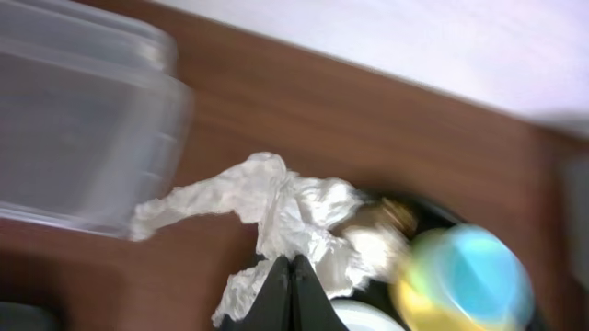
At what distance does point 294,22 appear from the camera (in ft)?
1.259

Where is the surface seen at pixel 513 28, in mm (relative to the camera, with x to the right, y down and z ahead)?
(239, -150, 323)

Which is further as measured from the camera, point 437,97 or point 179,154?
point 437,97

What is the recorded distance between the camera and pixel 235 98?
383 mm

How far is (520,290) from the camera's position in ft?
0.871

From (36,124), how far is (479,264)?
0.477m

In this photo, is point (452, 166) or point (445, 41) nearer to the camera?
point (445, 41)

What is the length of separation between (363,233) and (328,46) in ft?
0.840

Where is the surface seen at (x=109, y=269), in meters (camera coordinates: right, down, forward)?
(-0.184, 0.103, 0.293)

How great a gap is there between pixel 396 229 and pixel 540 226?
236mm

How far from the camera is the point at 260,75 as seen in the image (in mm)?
401

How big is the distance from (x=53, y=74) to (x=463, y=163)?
1.733 feet

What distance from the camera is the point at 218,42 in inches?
16.02

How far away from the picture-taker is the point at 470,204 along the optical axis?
394 mm

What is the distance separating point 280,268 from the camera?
8.1cm

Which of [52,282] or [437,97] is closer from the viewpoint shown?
[52,282]

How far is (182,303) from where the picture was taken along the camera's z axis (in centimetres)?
29.4

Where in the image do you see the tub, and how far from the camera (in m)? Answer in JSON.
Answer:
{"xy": [83, 138], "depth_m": 0.322}
